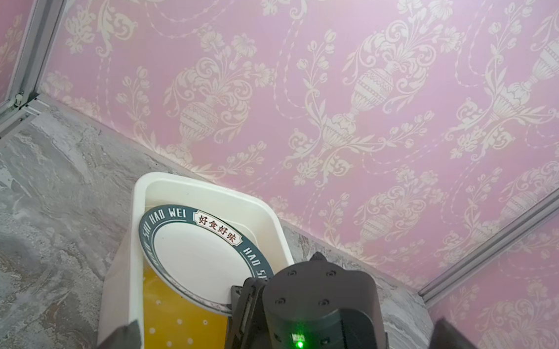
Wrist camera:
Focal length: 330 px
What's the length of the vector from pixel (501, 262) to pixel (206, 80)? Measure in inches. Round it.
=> 37 in
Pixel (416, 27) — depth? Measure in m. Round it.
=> 0.65 m
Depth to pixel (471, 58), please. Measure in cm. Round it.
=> 68 cm
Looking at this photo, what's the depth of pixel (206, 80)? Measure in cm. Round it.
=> 69 cm
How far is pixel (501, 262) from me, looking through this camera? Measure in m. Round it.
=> 0.96 m
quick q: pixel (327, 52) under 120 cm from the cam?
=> yes
